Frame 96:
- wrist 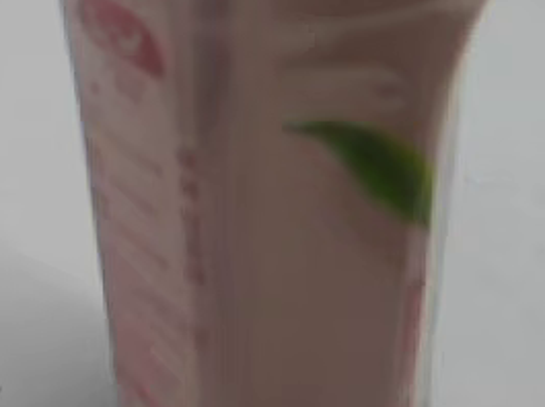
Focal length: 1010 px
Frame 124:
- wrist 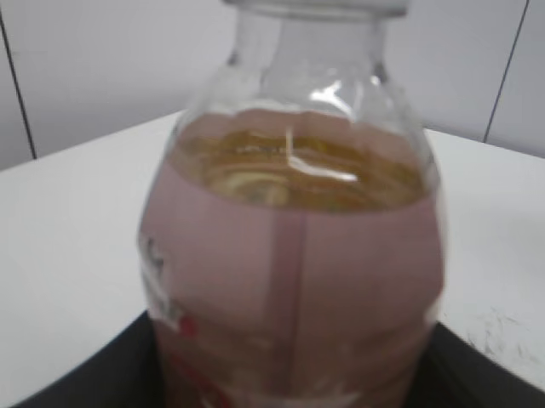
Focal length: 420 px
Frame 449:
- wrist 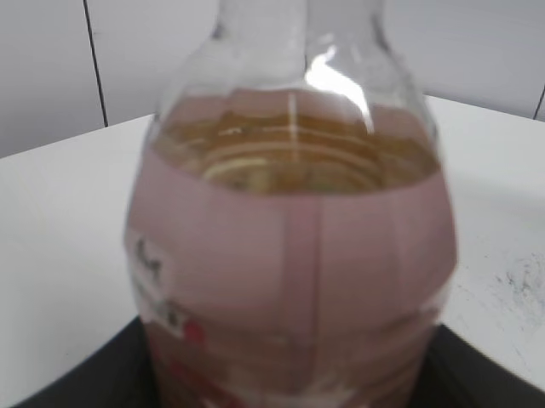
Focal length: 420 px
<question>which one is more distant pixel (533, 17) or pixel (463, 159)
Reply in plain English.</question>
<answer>Comparing pixel (463, 159) and pixel (533, 17), the more distant object is pixel (533, 17).</answer>
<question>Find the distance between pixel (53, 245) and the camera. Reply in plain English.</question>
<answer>Relative to the camera, pixel (53, 245) sits at a depth of 264 millimetres.</answer>
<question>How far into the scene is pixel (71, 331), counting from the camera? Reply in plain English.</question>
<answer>The z-distance from the camera to pixel (71, 331) is 212 millimetres.</answer>
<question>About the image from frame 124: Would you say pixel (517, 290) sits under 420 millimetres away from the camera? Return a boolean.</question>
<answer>True</answer>
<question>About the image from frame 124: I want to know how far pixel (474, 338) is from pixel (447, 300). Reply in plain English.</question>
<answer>A straight line from pixel (474, 338) to pixel (447, 300) would be 27 millimetres long.</answer>
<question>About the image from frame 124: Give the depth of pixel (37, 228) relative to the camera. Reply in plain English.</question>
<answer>The estimated depth of pixel (37, 228) from the camera is 301 millimetres.</answer>
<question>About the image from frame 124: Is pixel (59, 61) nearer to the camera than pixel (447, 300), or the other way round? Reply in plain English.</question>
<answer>Between pixel (447, 300) and pixel (59, 61), the one that comes first in depth is pixel (447, 300).</answer>
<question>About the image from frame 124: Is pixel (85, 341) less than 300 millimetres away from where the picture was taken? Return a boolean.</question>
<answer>True</answer>
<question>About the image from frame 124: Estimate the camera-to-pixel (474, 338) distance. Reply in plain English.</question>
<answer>The distance between the lens and pixel (474, 338) is 237 millimetres.</answer>
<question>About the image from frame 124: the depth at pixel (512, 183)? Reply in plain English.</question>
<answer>In camera coordinates, pixel (512, 183) has a depth of 428 millimetres.</answer>
